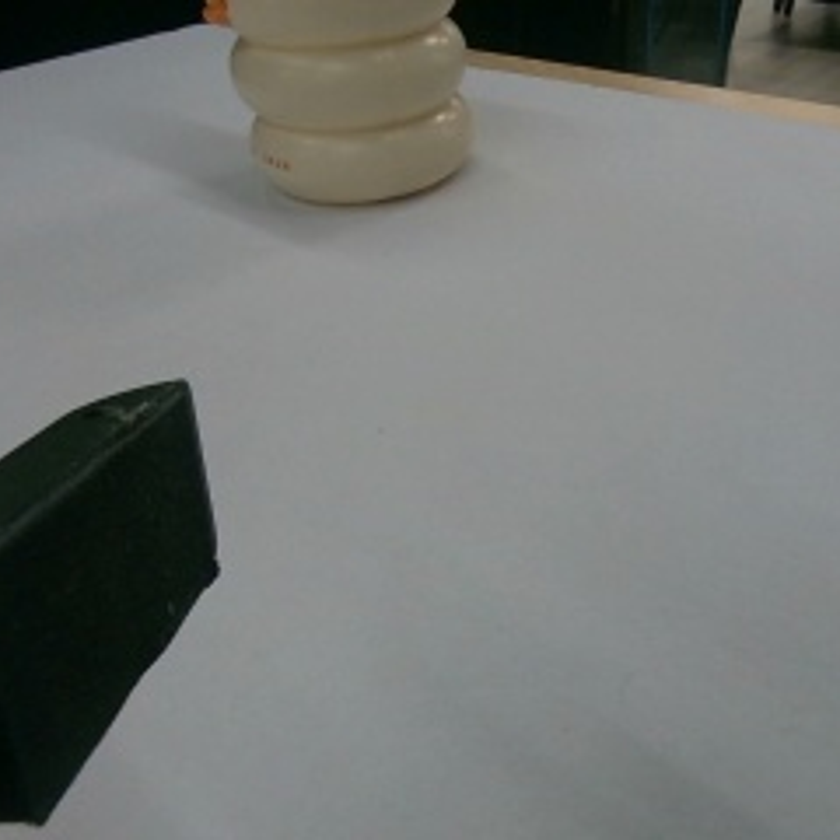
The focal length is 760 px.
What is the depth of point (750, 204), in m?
0.321
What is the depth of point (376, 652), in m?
0.158
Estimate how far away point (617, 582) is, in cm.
16.9
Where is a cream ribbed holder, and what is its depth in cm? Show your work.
Pixel: (348, 64)
Opposite edges: (243, 101), (460, 101)
Size in the image = 460 - 243 = 217 px
True size: about 9.2 cm
Depth = focal length * true size / size in the image = 760 * 9.2 / 217 = 32.2 cm
